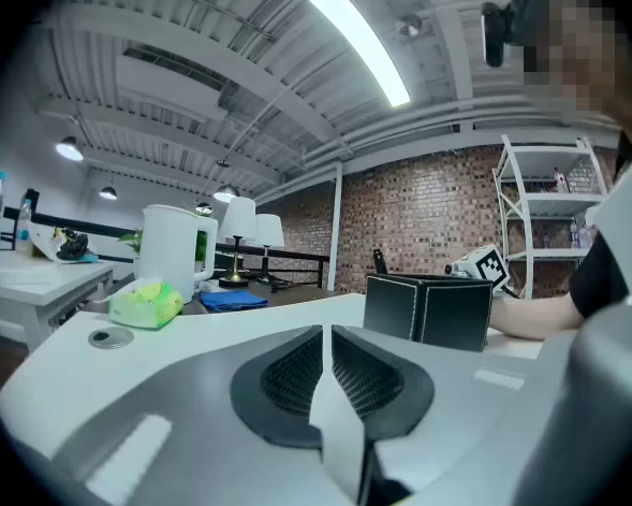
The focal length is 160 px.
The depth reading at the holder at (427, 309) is 0.09 meters.
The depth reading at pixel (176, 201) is 3.68 meters.
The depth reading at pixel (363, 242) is 2.24 meters.
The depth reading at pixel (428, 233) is 1.67 meters.
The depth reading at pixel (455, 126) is 1.28 meters.
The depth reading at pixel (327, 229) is 2.70 meters.
